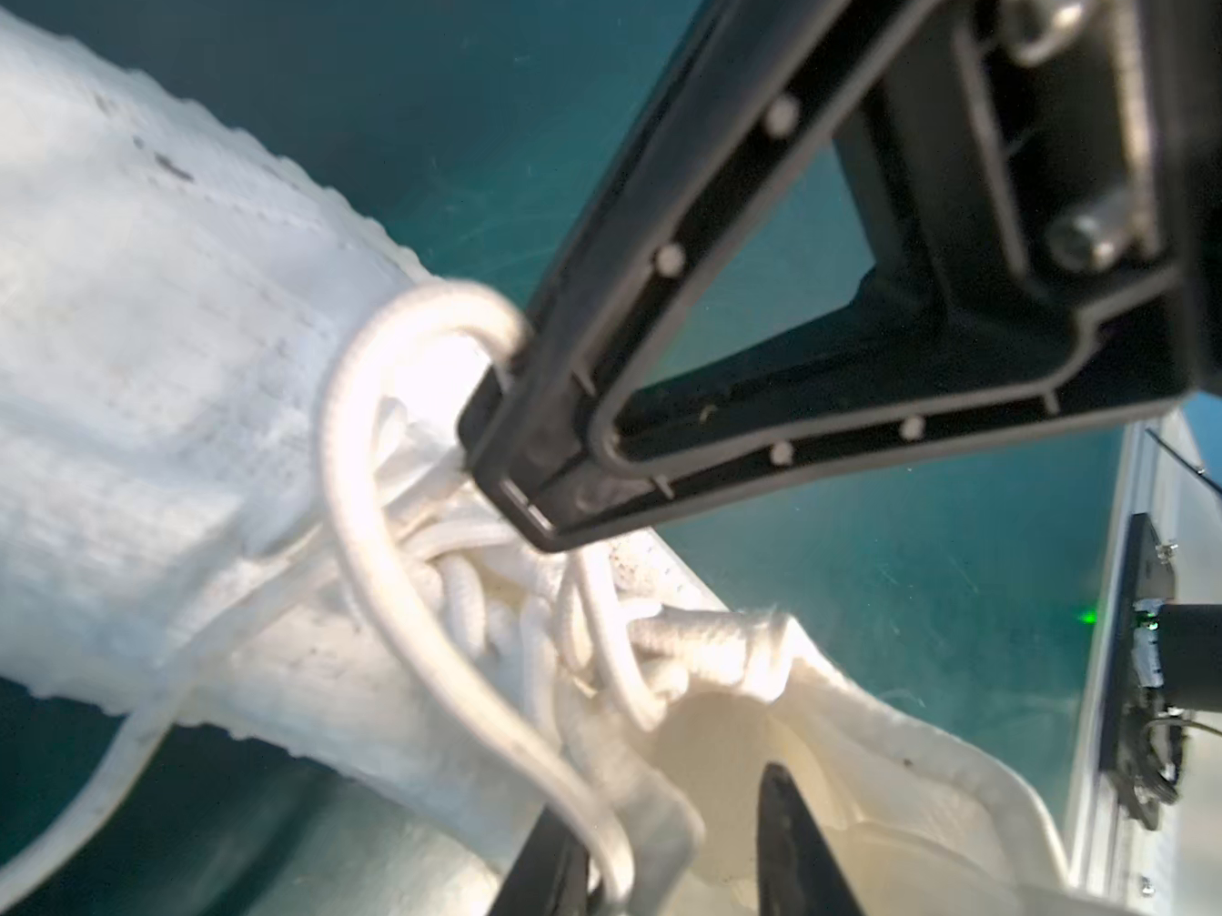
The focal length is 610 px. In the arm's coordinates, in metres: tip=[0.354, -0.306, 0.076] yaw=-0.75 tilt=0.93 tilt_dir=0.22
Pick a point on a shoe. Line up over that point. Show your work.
Shoe: pixel (149, 373)
Spot straight below the gripper: (659, 786)
Error right in the picture ≈ -0.072 m
Error up in the picture ≈ 0.057 m
Picture right, in the arm's axes = (cos(yaw), sin(yaw)) = (cos(-0.75), sin(-0.75)) = (0.732, -0.682)
Picture up, in the arm's axes = (-sin(yaw), cos(yaw)) = (0.682, 0.732)
Move = error right × picture right + error up × picture up = -0.072 × (0.732, -0.682) + 0.057 × (0.682, 0.732) = (-0.014, 0.091) m
Goal = tip + move = (0.354, -0.306) + (-0.014, 0.091) = (0.340, -0.215) m
Length of the move = √((-0.014)² + 0.091²) = 0.092 m
Lined up before the move (within 0.02 m)? 0.092 ≥ 0.02, so no
